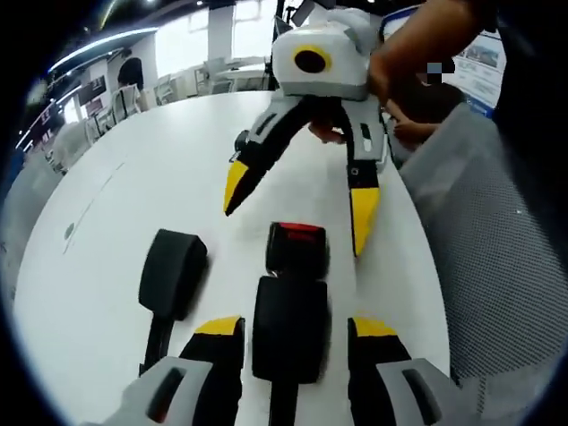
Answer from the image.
**Question:** Looking at this photo, what's the depth of the spot at pixel (382,205)?
**Answer:** About 22.1cm from the camera.

**Question:** How far off is the spot at pixel (354,73) from whoever took this picture?
**Answer:** I'd estimate 10.6cm.

**Question:** Depth of the spot at pixel (177,94) minus depth of the spot at pixel (156,227)?
**Answer:** Something like 309.2cm.

